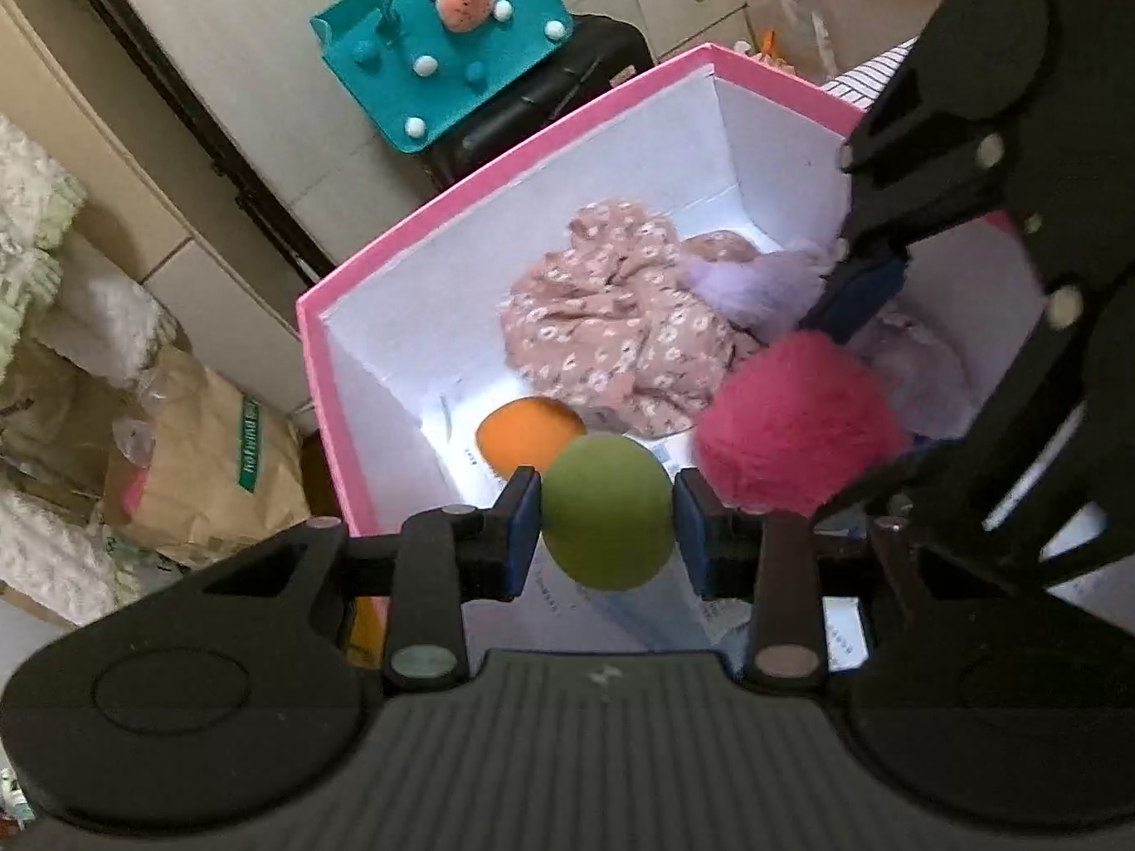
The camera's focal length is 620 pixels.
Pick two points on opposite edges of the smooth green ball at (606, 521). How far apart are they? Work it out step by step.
Real size ≈ 3.8 cm
Edge pixels: (604, 433), (609, 589)
Size in pixels = √((609 − 604)² + (589 − 433)²) = 156 px
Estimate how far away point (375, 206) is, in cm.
91.7
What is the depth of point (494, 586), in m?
0.10
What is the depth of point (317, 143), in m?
0.81
